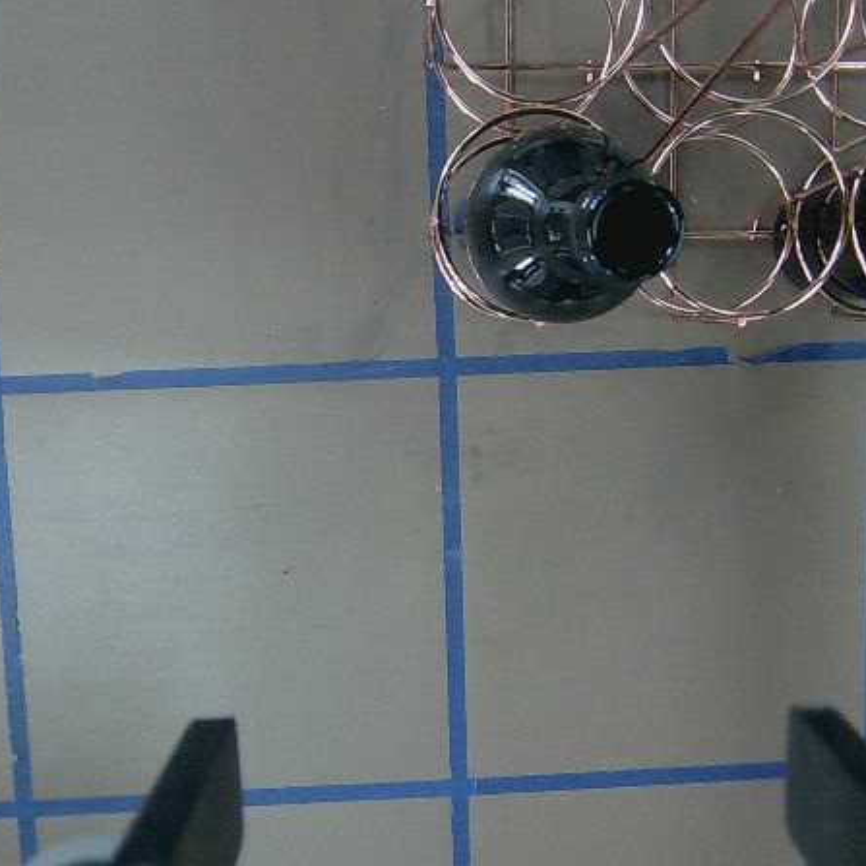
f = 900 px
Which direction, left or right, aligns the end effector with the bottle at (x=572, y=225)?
right
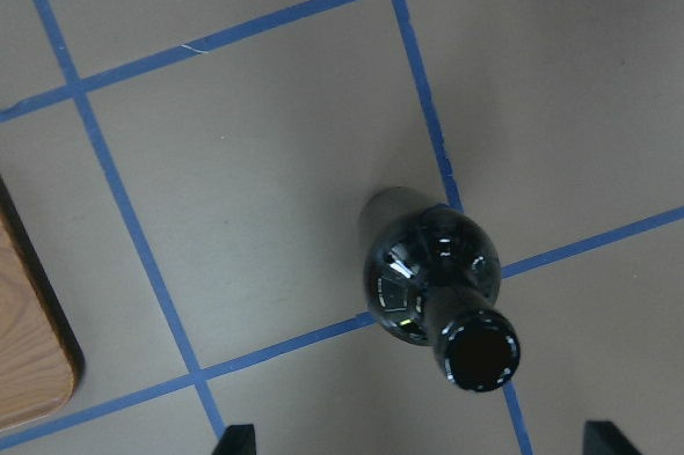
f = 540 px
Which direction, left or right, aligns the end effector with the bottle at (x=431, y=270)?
right
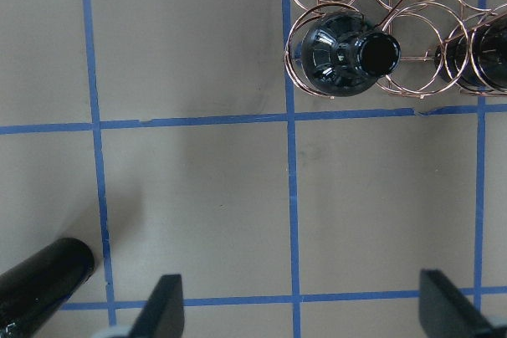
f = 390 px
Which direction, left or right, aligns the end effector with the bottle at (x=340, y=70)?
right
